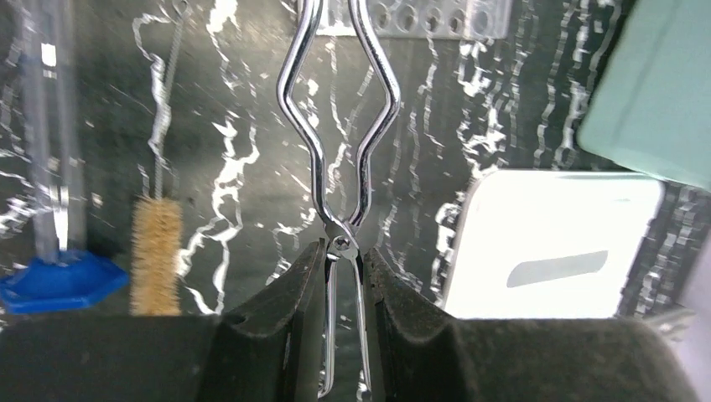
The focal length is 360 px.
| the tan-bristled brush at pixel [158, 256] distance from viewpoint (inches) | 8.6 |
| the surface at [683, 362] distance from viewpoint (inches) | 25.1 |
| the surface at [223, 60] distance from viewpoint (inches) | 8.3 |
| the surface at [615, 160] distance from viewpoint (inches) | 12.9 |
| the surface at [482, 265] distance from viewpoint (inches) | 13.7 |
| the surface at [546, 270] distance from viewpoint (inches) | 15.3 |
